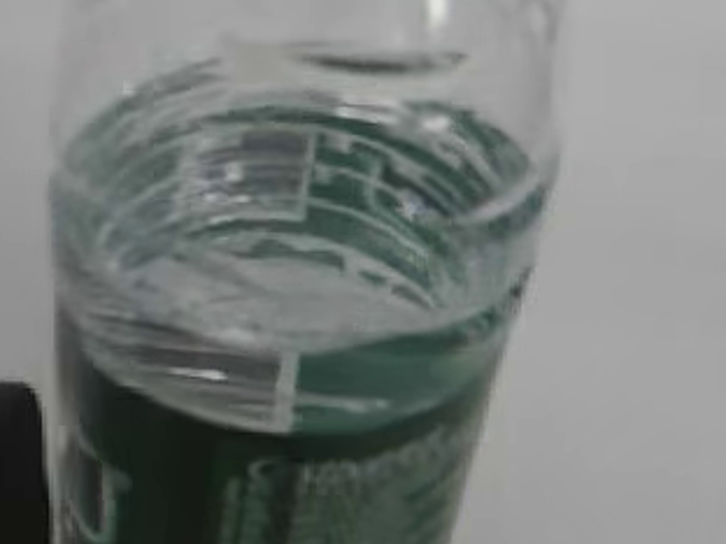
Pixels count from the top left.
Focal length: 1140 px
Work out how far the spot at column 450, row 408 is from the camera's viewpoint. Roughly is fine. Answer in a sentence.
In this image, the depth of the spot at column 450, row 408 is roughly 14 centimetres.
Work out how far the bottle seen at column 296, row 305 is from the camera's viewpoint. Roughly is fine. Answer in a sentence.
In this image, the depth of the bottle seen at column 296, row 305 is roughly 13 centimetres.
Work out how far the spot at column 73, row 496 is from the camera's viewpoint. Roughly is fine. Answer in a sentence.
In this image, the depth of the spot at column 73, row 496 is roughly 15 centimetres.
